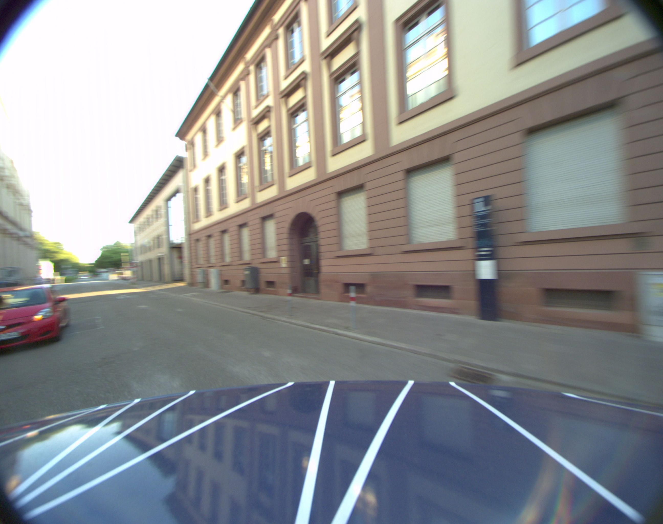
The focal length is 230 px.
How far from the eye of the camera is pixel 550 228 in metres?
4.76

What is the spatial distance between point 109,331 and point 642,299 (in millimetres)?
12131

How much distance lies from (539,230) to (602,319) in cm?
192

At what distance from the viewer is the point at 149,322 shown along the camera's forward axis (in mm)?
7951

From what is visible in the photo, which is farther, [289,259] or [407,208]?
[289,259]

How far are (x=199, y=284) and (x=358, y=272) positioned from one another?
15.4 m

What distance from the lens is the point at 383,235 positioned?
719 cm

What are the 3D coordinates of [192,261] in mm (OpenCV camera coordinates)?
(-12313, -261, 20418)

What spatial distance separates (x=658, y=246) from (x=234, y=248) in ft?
51.6

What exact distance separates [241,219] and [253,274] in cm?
371

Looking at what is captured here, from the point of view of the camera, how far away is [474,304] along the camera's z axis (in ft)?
18.1

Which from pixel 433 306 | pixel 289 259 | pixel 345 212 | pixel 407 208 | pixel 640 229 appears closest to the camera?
pixel 640 229

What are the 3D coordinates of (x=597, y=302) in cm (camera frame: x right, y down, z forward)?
(491, 70, 432)

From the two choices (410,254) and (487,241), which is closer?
(487,241)

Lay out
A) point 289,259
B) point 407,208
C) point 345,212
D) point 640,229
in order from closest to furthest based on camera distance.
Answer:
point 640,229 < point 407,208 < point 345,212 < point 289,259

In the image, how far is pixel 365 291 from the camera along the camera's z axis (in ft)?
25.0

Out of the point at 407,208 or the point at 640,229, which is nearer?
the point at 640,229

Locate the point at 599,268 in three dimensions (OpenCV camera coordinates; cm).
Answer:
(479, 6, 419)

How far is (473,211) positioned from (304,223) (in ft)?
23.2

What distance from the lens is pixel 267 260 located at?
1236 cm

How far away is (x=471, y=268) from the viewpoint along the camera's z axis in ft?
18.3

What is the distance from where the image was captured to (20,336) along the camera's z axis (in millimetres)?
5043

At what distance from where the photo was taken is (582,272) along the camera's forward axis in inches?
170
